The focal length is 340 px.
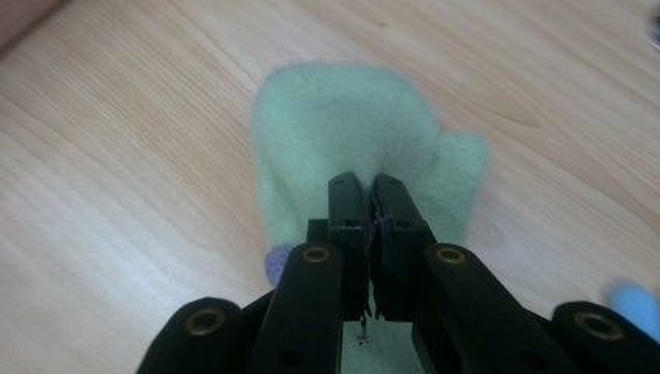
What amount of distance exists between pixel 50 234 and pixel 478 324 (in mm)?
197

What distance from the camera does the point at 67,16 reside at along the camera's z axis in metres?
0.193

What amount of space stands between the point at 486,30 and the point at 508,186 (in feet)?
0.298

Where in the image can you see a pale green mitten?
(351, 147)

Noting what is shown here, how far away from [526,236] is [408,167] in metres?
0.067

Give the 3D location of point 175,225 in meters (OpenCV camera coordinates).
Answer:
(-0.076, 0.019, 0.167)

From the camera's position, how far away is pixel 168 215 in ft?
0.552

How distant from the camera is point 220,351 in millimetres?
51

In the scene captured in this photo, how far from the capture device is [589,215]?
0.168 m

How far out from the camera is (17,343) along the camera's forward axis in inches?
6.12

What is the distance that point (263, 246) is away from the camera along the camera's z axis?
16.5 cm

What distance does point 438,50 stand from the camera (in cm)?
18.8

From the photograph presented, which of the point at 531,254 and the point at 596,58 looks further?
the point at 596,58

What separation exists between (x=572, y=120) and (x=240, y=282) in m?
0.191

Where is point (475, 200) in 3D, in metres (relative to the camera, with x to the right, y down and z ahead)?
(0.073, 0.007, 0.170)

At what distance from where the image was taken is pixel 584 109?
181mm

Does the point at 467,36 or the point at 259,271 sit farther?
the point at 467,36

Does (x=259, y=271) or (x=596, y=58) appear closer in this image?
(x=259, y=271)
